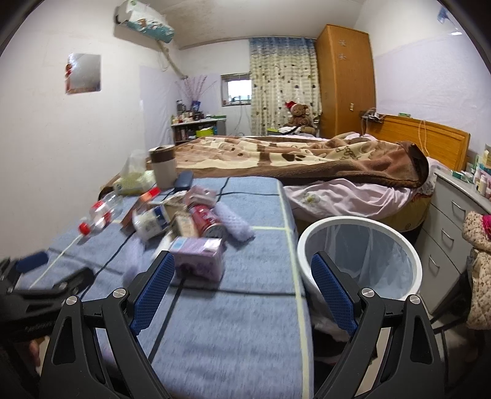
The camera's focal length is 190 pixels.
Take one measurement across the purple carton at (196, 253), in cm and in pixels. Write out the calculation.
True size ≈ 5.4 cm
Edge pixels: (196, 276), (197, 237)
Apparent size = sqrt((197 - 196)^2 + (276 - 237)^2) = 39 px
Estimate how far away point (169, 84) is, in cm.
221.2
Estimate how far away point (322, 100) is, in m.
2.19
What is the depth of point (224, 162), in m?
1.00
